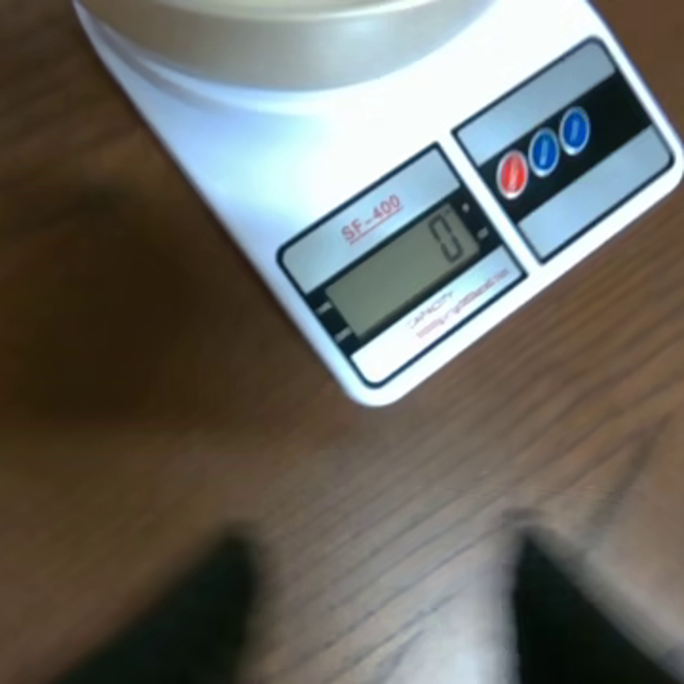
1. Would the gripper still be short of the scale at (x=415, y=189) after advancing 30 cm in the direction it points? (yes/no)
no
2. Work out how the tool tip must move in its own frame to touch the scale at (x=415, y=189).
right: 1.0 cm, up: 2.8 cm and forward: 13.5 cm
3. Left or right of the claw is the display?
right
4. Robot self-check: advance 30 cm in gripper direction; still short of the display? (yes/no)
no
